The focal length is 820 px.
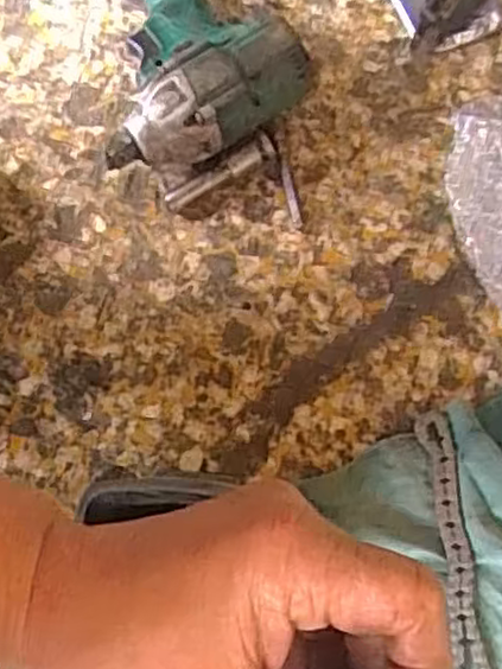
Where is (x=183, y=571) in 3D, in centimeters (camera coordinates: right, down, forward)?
(-1.7, 6.1, 21.1)

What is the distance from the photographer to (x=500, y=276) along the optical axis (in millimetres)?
474

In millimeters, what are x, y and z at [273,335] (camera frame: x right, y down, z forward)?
(14, 0, 508)

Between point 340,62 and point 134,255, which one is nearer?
point 134,255

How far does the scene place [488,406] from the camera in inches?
19.29

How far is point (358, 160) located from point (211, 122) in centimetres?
10.8

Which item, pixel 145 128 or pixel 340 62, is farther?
pixel 340 62

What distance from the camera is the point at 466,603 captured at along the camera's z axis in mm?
449

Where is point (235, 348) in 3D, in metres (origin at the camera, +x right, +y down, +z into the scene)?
(-0.009, 0.009, 0.507)

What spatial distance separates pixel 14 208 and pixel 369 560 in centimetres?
40.8

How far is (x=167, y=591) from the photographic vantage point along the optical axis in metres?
0.210

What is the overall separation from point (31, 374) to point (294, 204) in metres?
0.200

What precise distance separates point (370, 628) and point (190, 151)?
368mm

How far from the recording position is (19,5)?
603mm

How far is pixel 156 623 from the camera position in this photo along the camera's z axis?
207mm

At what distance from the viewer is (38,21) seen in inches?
23.58

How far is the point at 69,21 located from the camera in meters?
0.598

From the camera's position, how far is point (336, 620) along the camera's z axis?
211 mm

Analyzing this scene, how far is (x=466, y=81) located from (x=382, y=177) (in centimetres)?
9.8

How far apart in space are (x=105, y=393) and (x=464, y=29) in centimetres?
35.4
